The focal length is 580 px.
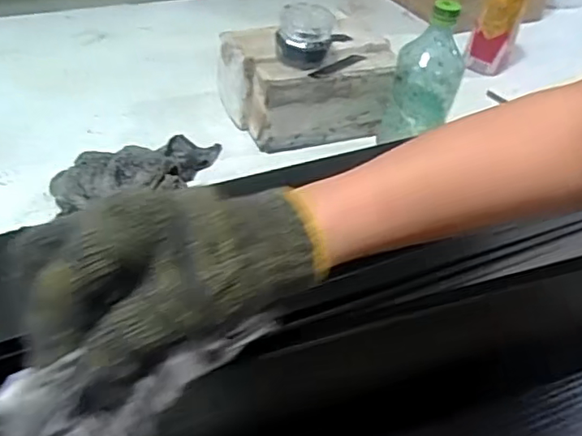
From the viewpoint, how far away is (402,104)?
720 millimetres

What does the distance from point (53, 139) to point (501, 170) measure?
0.598 m

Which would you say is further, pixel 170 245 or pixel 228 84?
pixel 228 84

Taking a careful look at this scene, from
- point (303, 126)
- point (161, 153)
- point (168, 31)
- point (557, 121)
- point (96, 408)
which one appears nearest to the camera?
point (96, 408)

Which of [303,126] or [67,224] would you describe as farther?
[303,126]

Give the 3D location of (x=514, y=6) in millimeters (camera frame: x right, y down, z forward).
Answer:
(347, -330, 930)

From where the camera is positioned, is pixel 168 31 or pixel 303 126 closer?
pixel 303 126

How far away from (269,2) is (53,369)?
1.124m

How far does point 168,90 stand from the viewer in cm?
87.6

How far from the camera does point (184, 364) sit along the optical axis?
24.7 centimetres

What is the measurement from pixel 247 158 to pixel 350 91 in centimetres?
15.7

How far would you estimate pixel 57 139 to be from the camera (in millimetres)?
738

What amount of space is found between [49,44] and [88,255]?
843mm

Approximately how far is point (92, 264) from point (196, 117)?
0.614 m

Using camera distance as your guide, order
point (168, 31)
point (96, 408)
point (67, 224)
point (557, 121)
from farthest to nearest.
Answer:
point (168, 31) → point (557, 121) → point (67, 224) → point (96, 408)

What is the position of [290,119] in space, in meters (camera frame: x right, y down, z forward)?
(-0.002, -0.125, 0.745)

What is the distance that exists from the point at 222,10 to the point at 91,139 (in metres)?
0.546

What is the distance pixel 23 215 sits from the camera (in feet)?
2.037

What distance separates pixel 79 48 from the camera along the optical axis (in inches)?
37.94

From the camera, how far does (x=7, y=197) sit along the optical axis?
64.4cm

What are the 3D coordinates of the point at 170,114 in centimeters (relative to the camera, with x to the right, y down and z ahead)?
(-17.0, -14.6, 81.8)

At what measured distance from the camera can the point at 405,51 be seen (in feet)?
2.303

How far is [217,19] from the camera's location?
44.66 inches
